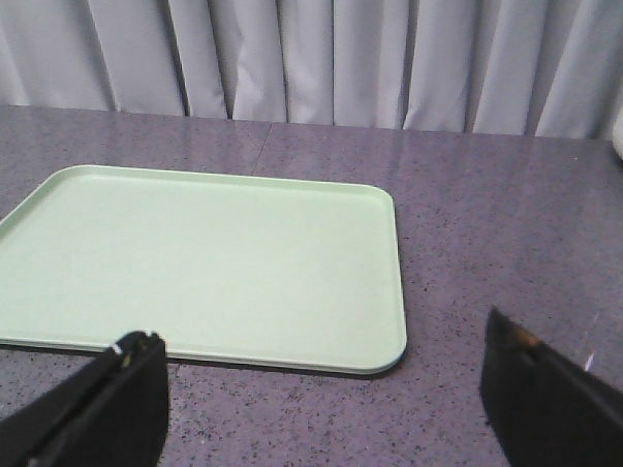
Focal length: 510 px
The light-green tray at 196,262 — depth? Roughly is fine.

0.46 m

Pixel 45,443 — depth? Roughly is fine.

0.07 m

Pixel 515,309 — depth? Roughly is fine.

0.43 m

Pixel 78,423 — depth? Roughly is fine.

0.08 m

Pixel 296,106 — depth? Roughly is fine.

0.76 m

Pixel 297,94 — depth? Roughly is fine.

0.75 m

